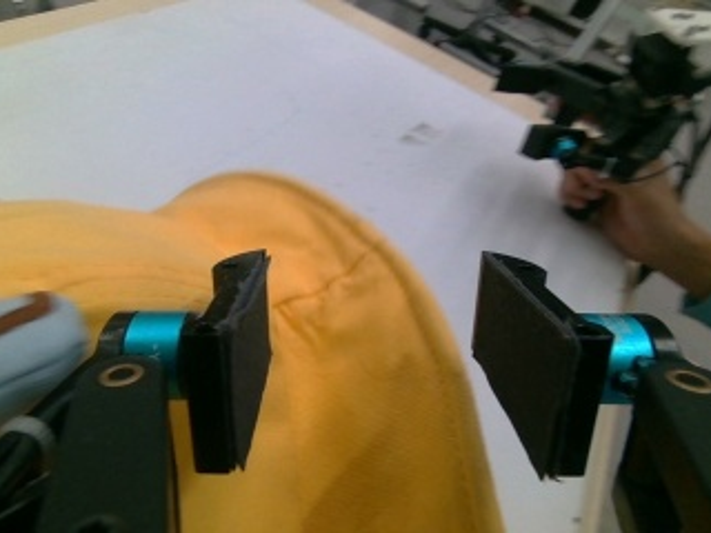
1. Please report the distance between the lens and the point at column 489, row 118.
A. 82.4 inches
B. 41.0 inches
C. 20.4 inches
C. 20.4 inches
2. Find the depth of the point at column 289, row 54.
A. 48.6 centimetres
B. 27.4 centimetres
A. 48.6 centimetres
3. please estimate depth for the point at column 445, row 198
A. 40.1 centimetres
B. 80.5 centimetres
A. 40.1 centimetres
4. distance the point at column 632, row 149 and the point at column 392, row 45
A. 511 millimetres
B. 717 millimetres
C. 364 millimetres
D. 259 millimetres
C. 364 millimetres
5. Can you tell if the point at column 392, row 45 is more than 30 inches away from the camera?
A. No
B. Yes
A. No
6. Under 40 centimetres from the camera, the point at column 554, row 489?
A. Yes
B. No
A. Yes
